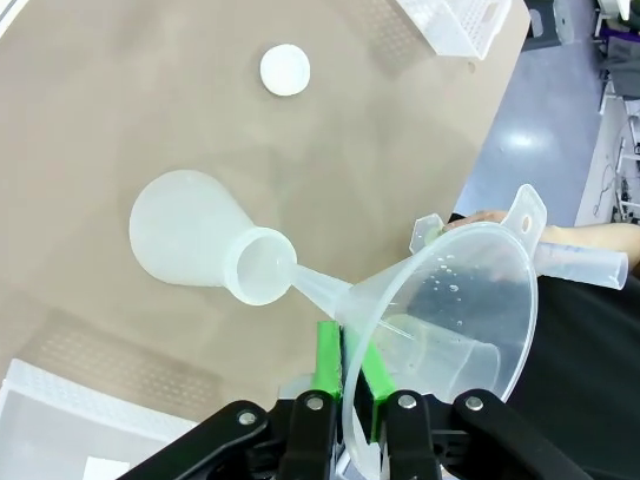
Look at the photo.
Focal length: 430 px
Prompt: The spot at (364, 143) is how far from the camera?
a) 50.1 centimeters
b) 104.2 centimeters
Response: a

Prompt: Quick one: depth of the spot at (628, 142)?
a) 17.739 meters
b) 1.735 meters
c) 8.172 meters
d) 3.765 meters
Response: d

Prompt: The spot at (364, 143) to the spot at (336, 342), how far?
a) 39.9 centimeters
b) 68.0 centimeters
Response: a

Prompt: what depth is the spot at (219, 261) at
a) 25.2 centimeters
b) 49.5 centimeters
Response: a

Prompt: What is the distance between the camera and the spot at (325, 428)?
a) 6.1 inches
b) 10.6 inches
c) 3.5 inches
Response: c

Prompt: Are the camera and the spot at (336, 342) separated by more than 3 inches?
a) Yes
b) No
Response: a

